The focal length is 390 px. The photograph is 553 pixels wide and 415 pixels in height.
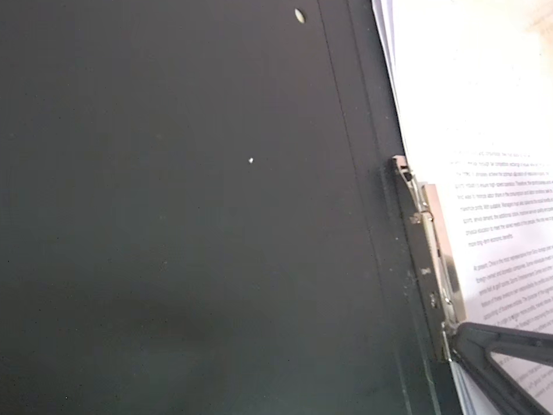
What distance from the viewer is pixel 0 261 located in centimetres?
9.4

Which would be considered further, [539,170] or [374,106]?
[539,170]

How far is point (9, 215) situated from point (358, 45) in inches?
7.16

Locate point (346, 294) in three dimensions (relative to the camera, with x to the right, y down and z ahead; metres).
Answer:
(0.029, 0.036, 0.166)

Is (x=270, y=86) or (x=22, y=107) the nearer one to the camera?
(x=22, y=107)

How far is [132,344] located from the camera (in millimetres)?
108

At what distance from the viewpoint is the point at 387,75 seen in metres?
0.229

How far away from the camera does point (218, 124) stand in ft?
0.487

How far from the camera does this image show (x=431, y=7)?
286 millimetres

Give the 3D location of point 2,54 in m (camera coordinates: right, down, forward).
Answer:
(-0.077, -0.039, 0.109)

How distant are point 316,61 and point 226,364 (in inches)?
5.35

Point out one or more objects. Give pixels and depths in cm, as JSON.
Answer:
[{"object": "files", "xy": [505, 212], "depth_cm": 26.9}, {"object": "metal clip", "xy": [427, 265], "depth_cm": 20.2}]

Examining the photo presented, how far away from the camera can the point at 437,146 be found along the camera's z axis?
237mm

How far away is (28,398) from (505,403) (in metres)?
0.188

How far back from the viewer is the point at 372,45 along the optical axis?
22.8 centimetres

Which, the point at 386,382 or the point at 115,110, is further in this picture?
the point at 386,382

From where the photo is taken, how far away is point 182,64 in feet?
0.477

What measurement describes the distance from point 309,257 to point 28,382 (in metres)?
0.104
